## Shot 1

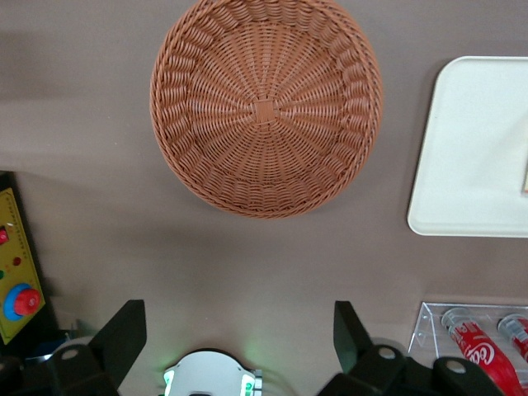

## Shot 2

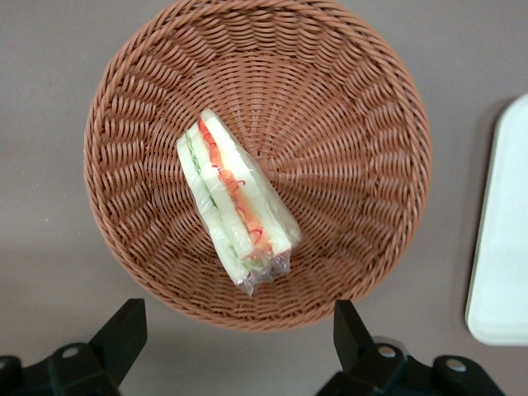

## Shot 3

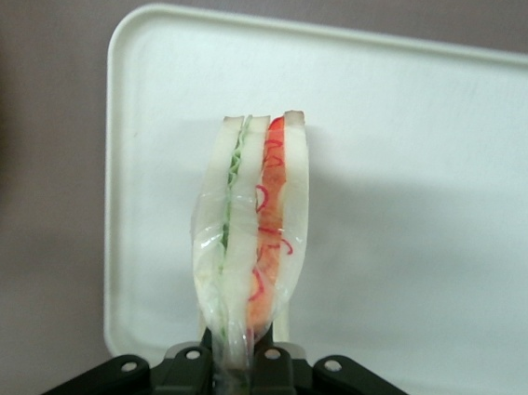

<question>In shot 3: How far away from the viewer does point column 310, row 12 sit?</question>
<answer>Point column 310, row 12 sits 22.9 cm from the camera.</answer>
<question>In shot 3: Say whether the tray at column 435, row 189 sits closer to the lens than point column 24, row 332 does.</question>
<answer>yep</answer>
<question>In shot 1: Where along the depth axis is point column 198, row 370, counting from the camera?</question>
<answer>Measured from the camera, point column 198, row 370 is 60.0 cm away.</answer>
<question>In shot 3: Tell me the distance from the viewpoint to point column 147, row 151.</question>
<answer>Point column 147, row 151 lies at roughly 25.5 cm from the camera.</answer>
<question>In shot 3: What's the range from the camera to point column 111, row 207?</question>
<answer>Point column 111, row 207 appears at a camera distance of 26.0 cm.</answer>
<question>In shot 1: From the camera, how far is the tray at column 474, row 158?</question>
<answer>From the lens, the tray at column 474, row 158 is about 47.6 cm away.</answer>
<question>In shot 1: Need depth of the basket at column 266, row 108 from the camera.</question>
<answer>Measured from the camera, the basket at column 266, row 108 is 44.1 cm away.</answer>
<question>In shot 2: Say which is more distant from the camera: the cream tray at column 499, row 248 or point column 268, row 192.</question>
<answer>Of the cream tray at column 499, row 248 and point column 268, row 192, the camera is farther from the cream tray at column 499, row 248.</answer>
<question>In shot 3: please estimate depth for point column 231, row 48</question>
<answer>From the lens, point column 231, row 48 is about 23.6 cm away.</answer>
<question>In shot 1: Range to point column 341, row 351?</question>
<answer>Along the camera's viewing axis, point column 341, row 351 is 13.2 cm out.</answer>
